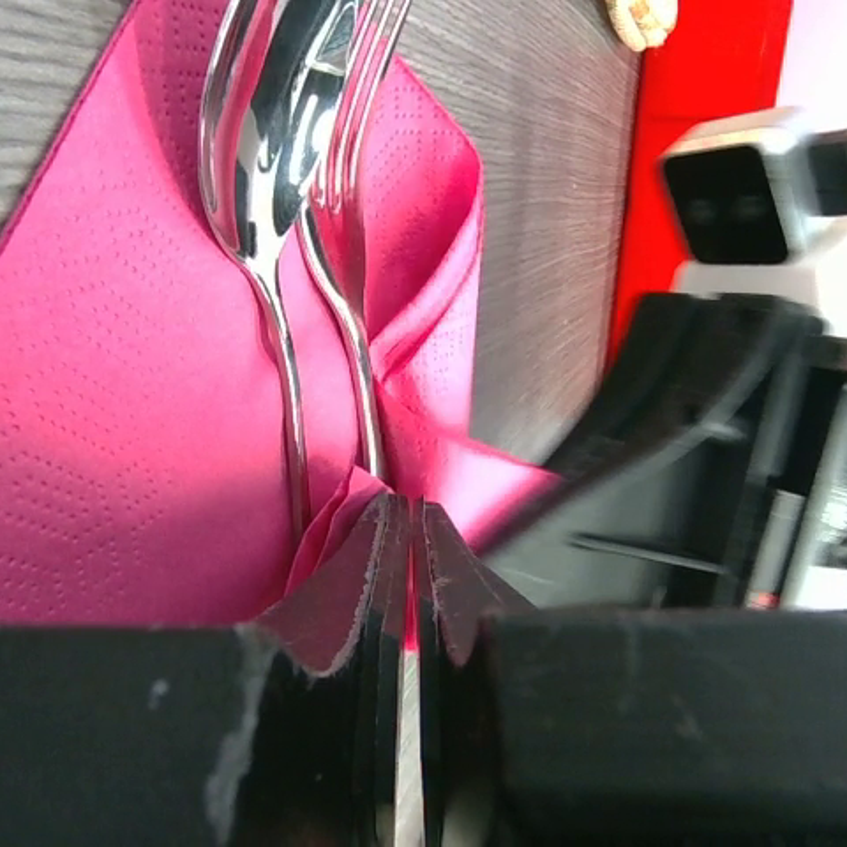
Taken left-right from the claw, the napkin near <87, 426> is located 0.041 m to the left.
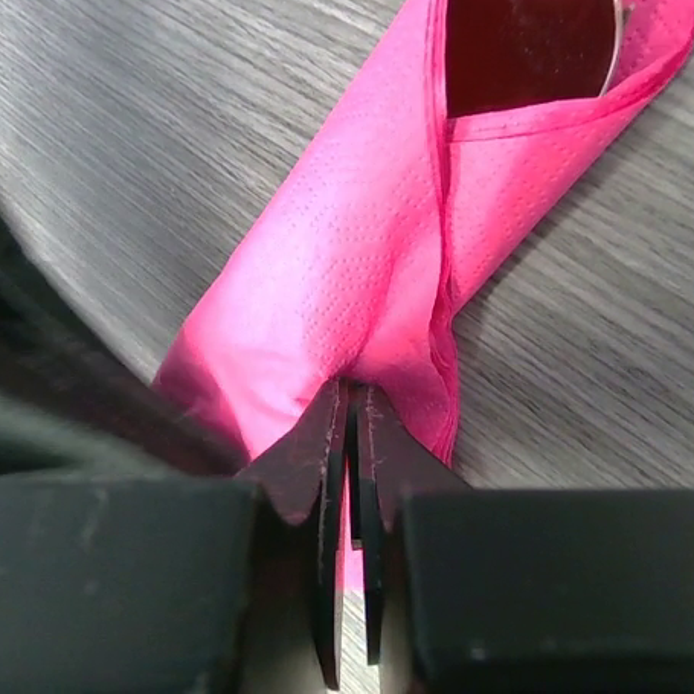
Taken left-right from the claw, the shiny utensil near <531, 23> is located 0.032 m to the right.
